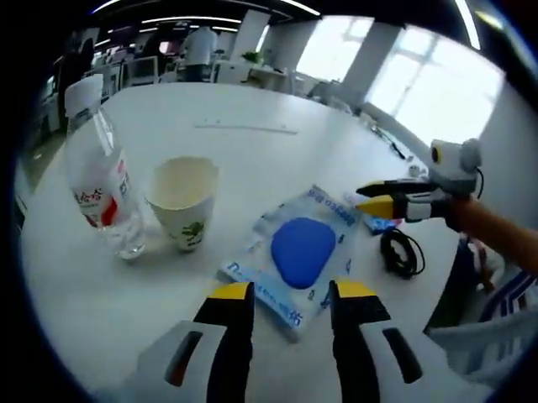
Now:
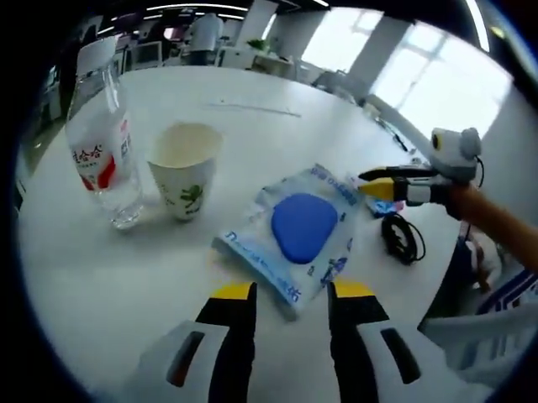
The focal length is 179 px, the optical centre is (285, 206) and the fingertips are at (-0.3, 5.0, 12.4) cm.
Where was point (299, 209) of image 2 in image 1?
[298, 234]
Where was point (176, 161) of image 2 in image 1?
[176, 201]
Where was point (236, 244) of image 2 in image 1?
[238, 275]
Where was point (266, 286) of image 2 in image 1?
[268, 312]
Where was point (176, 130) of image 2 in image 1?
[173, 164]
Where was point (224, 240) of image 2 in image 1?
[226, 272]
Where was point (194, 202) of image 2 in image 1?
[196, 236]
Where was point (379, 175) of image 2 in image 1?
[377, 193]
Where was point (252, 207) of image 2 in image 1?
[252, 237]
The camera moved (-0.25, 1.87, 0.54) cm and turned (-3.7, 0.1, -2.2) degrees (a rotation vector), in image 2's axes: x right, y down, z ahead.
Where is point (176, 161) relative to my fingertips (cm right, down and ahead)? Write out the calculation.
In image 1: (176, 201)
Lens distortion: too large to triangulate
Estimated depth: about 15.5 cm
Right of the camera: about -11.2 cm
Down from the camera: about -4.7 cm
From the fingertips = (right, down, depth) - fingertips = (-11.2, -4.7, 15.5) - (-0.3, 5.0, 12.4) = (-10.9, -9.7, 3.1) cm
Is that point where the fingertips would close? no
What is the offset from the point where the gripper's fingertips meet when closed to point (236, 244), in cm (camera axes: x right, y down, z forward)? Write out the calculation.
In image 1: (238, 275)
Lens distortion: too large to triangulate
Estimated depth: about 15.2 cm
Right of the camera: about -4.4 cm
Down from the camera: about 3.4 cm
From the fingertips = (right, down, depth) - fingertips = (-4.4, 3.4, 15.2) - (-0.3, 5.0, 12.4) = (-4.1, -1.6, 2.8) cm
Is that point where the fingertips would close? no
